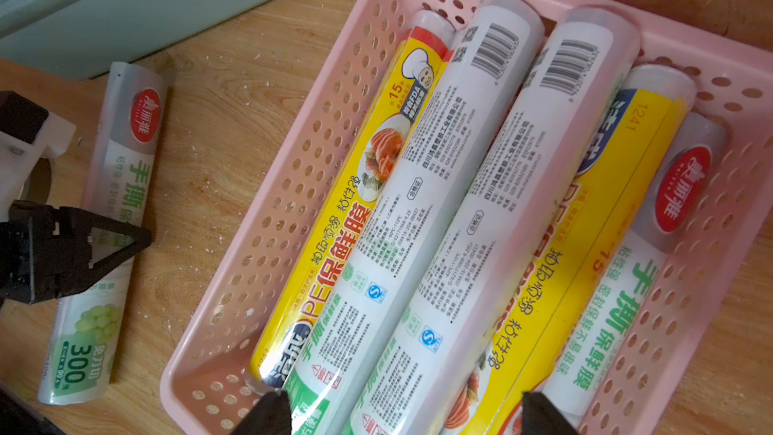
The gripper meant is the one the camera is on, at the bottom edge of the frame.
In the gripper's forward direction, the gap from the tips to the pink basket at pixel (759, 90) measures 12.7 centimetres.
The left/right displacement of the pink basket relative to the tool tip is 18.0 centimetres right.
In the gripper's frame, the pink basket sits relative to its pointing line, up or down, at 6.3 centimetres up.
